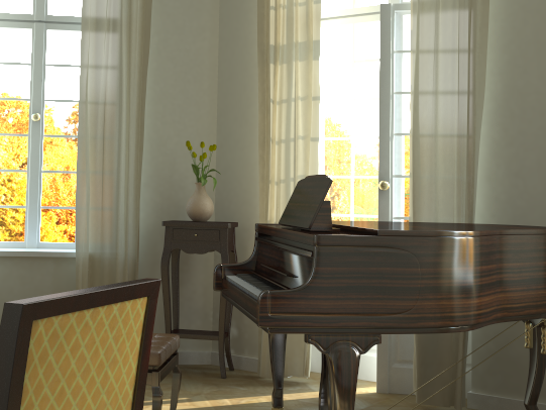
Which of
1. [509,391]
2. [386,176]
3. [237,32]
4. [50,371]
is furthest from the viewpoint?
[237,32]

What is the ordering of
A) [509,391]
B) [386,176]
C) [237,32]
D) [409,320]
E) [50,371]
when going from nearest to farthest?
1. [50,371]
2. [409,320]
3. [509,391]
4. [386,176]
5. [237,32]

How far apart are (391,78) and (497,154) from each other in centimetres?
93

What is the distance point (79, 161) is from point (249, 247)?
1462mm

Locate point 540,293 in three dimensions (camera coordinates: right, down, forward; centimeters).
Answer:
(136, 44, 472)

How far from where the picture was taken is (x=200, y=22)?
706 centimetres

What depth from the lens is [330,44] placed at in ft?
22.6

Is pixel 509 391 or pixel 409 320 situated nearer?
pixel 409 320

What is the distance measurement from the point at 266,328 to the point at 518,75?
108 inches

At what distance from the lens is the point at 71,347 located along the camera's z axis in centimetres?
206

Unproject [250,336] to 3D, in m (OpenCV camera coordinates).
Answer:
(-0.17, 1.00, 6.91)

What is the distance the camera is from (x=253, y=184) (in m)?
6.89

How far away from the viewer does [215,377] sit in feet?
21.7

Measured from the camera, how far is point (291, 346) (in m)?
6.56

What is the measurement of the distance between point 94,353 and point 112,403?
0.65 feet

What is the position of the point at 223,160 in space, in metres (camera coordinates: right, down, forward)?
(-0.39, -0.36, 7.05)

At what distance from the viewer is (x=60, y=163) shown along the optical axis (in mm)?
7166

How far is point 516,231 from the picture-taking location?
4.60m

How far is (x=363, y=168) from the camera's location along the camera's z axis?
6.73 metres

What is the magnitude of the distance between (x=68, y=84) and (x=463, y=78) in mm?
3209

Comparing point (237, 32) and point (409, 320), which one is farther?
point (237, 32)

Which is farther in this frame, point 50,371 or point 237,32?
point 237,32

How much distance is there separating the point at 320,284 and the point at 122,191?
3.14 meters
